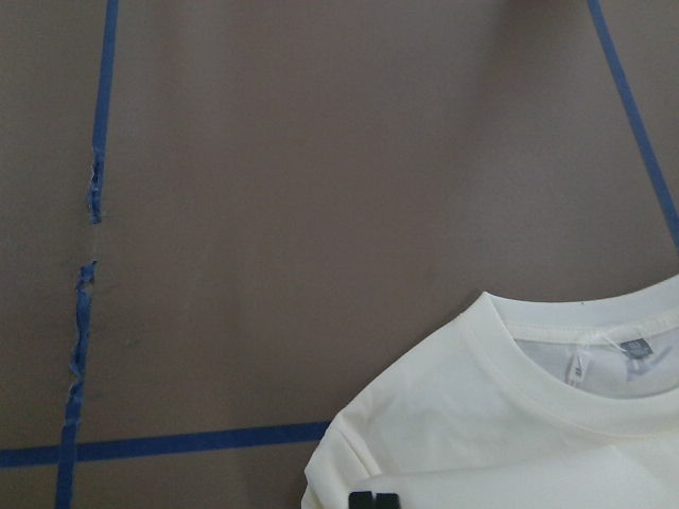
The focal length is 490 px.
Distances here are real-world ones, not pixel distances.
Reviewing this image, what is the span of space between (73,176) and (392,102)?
0.774 feet

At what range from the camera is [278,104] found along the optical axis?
37.0 cm

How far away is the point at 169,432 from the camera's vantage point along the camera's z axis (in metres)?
0.288

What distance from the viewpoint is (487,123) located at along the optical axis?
36.6 centimetres

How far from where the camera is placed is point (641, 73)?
384 mm

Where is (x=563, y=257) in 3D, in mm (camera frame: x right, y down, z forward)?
(149, 0, 328)

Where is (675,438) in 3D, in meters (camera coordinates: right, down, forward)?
(0.195, 0.105, 0.284)

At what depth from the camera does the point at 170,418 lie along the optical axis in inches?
11.45

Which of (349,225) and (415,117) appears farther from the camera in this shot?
(415,117)

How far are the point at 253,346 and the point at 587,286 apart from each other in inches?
8.60

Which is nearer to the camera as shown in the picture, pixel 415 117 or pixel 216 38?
pixel 415 117

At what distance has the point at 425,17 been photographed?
0.402 metres

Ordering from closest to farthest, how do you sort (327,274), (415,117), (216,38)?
1. (327,274)
2. (415,117)
3. (216,38)

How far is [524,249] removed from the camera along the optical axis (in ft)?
1.082

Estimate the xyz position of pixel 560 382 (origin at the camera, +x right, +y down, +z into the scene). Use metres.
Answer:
(0.132, 0.075, 0.296)

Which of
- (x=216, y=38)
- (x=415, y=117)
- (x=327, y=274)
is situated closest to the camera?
(x=327, y=274)

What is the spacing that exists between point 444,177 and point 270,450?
213mm

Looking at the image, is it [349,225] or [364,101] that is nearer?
[349,225]

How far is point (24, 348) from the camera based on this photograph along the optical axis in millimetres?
305

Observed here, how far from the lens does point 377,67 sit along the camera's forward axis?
0.384 meters

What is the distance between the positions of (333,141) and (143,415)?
22.0 cm

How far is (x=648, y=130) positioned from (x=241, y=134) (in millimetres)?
301

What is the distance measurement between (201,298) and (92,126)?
0.160 m
